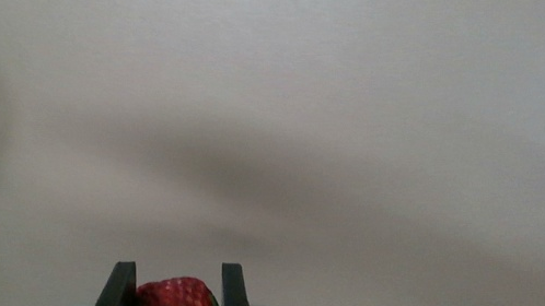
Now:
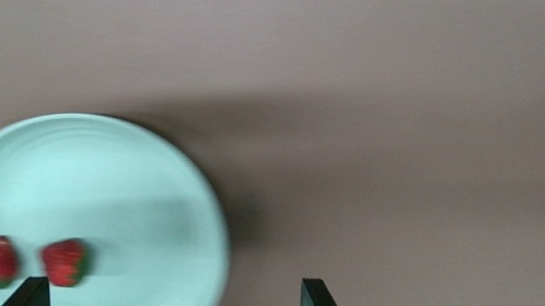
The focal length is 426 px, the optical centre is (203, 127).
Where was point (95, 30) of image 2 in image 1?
out of view
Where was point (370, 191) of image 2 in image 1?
[118, 155]
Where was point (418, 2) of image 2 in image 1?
out of view
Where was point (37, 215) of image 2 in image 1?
out of view
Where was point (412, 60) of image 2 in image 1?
[190, 40]
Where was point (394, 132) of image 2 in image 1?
[155, 105]
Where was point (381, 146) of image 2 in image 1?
[140, 114]
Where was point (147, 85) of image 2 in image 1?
out of view
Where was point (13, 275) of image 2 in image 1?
out of view
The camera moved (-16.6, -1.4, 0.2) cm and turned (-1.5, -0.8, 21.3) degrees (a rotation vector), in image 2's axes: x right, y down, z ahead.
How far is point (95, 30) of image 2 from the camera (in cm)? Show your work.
In image 1: out of view, so can't triangulate
Estimated depth ≈ 28.2 cm
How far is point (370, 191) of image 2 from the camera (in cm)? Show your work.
In image 1: (118, 155)
Lens distortion: small
With the camera's turn undone = (118, 155) rotated by (1.5, 0.8, -21.3) degrees = (138, 172)
Parallax in x = 138 − 370 = -232 px
Pixels from centre = 138 − 203 = -65 px
Depth = (focal length × move right − pixels from centre × move ahead) ÷ parallax = (426 × (-16.6) − (-65) × 0.2) ÷ (-232) = (-7071.6 − (-13)) ÷ (-232) = -7058.6 ÷ (-232) = 30.4 cm
